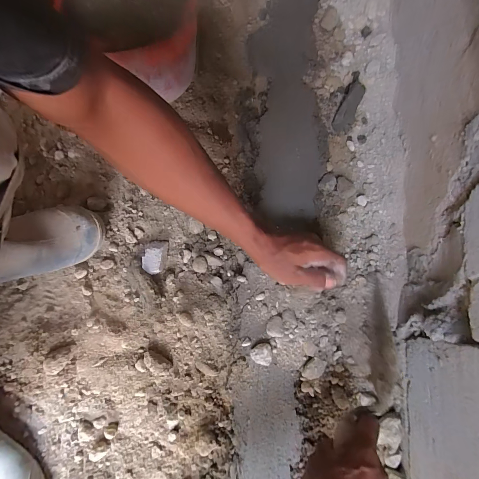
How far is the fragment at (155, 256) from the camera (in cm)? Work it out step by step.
Edge pixels: (154, 241), (154, 274)
Physical span ≈ 5.5 cm
Span in the image = 274 - 241 = 33 px
Focal length ≈ 290 px
Distance from the camera = focal length × physical span / span in the image = 290 × 5.5 / 33 = 48.3 cm
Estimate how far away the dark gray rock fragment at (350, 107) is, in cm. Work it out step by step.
Edge pixels: (361, 83), (336, 133)
Physical span ≈ 10.2 cm
Span in the image = √((361 - 336)² + (133 - 83)²) = 56 px
Distance from the camera = focal length × physical span / span in the image = 290 × 10.2 / 56 = 52.8 cm
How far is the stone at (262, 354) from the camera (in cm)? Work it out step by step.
Edge pixels: (263, 342), (263, 366)
Physical span ≈ 3.3 cm
Span in the image = 366 - 342 = 24 px
Distance from the camera = focal length × physical span / span in the image = 290 × 3.3 / 24 = 39.9 cm
